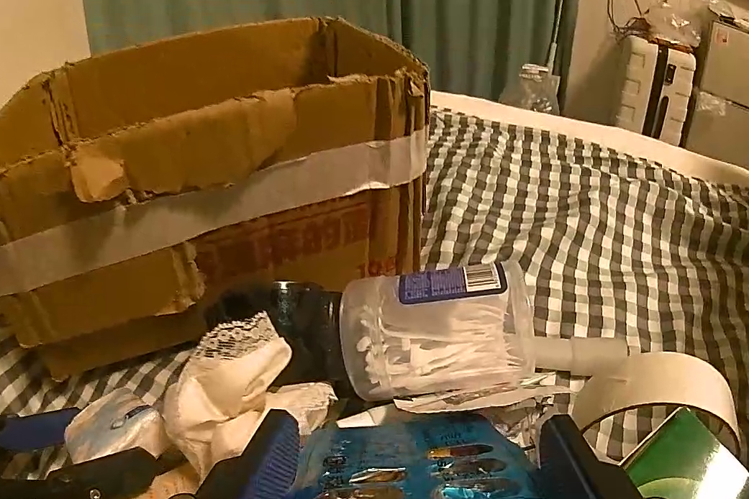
<question>Would a 26 mm slot accommodate the cotton swab jar widthwise? Yes or no?</question>
<answer>no</answer>
<question>how long is the thing, the cotton swab jar
Give it in mm.</question>
<answer>88</answer>
<question>Which lies at a shorter distance from the camera: the blue blister pack or the cotton swab jar?</question>
<answer>blue blister pack</answer>
